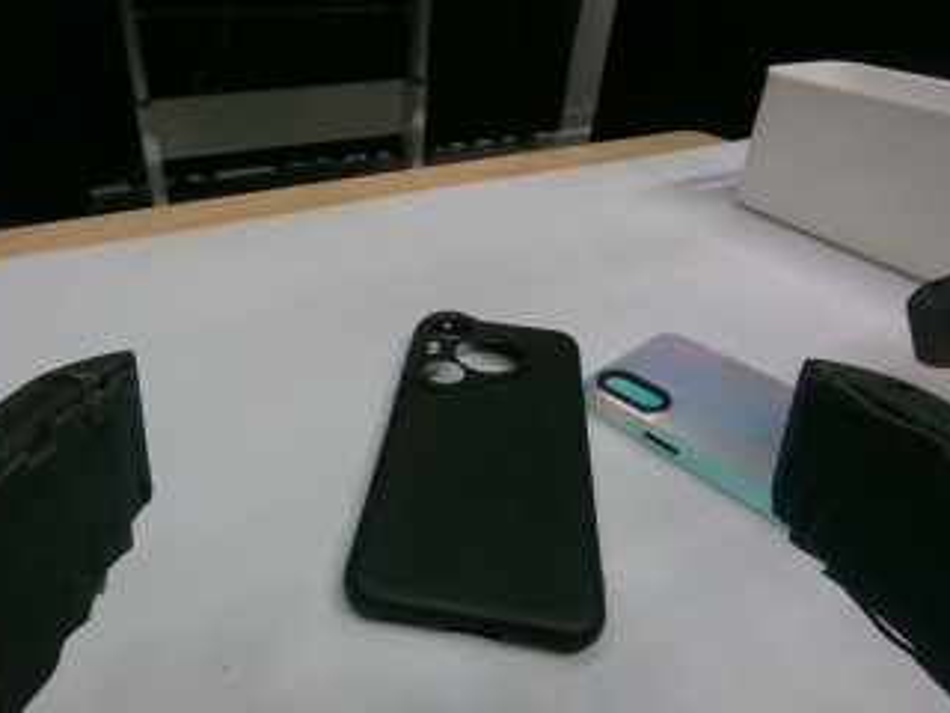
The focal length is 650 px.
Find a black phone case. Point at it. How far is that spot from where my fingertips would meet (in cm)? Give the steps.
Where the fingertips would meet: at (455, 400), depth ≈ 11.4 cm
Black phone case: at (473, 560), depth ≈ 19.7 cm
Forward = object depth − fingertip depth = 19.7 − 11.4 = 8.3 cm
Right of the fingertips ≈ 1.3 cm
Down from the fingertips ≈ 5.4 cm
Total distance = √(forward² + right² + down²) = √(8.3² + 1.3² + 5.4²) = 10.0 cm
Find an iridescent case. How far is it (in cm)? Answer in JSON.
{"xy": [678, 393], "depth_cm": 27.5}
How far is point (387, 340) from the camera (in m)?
0.31
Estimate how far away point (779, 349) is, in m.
0.33
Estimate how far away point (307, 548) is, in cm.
21.1
